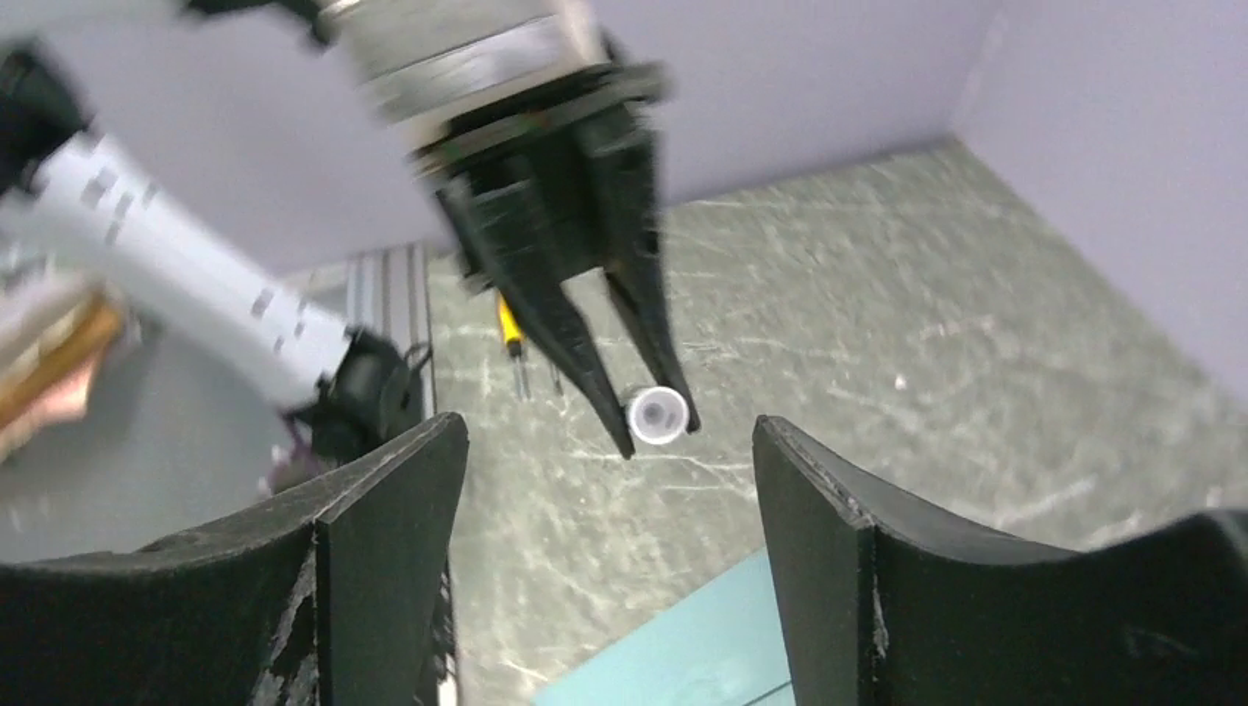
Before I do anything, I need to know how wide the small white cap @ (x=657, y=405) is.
The small white cap @ (x=657, y=405): about 0.8 inches.
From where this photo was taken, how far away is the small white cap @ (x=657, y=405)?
The depth is 8.6 inches.
